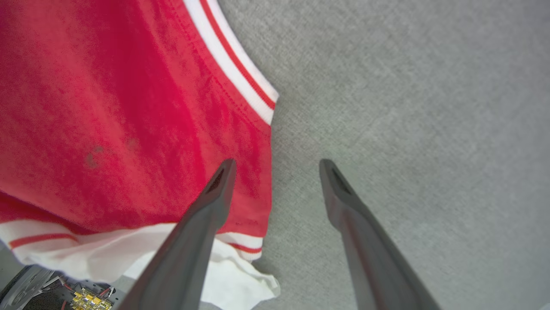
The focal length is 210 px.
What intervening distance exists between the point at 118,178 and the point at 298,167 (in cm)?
11.0

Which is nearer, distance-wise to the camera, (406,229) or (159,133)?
(159,133)

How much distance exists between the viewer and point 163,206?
0.435 feet

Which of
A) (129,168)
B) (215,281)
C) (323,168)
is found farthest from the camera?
(215,281)

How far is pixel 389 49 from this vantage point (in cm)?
10.7

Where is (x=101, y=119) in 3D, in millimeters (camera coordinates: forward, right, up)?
(114, -96, 19)

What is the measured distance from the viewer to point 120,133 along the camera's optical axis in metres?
0.117

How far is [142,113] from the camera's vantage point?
4.54 inches

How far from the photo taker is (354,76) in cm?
11.0

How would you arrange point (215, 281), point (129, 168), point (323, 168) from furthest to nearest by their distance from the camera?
1. point (215, 281)
2. point (129, 168)
3. point (323, 168)

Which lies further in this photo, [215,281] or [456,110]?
[215,281]

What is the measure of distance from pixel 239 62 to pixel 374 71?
2.80 inches

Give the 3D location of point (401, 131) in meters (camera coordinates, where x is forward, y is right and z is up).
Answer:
(0.121, 0.074, 0.012)

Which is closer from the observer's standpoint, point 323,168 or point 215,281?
point 323,168

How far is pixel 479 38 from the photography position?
10.8cm

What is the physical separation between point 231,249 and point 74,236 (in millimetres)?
110

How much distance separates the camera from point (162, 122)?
0.117 m

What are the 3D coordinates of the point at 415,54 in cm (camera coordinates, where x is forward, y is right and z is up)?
(10.8, 7.5, 5.3)

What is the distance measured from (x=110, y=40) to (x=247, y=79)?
72 mm

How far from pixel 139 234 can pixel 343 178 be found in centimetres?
13.3

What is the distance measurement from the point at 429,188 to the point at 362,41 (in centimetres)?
10.2

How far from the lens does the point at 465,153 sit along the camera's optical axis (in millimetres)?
127

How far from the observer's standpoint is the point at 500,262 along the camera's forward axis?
6.34 inches
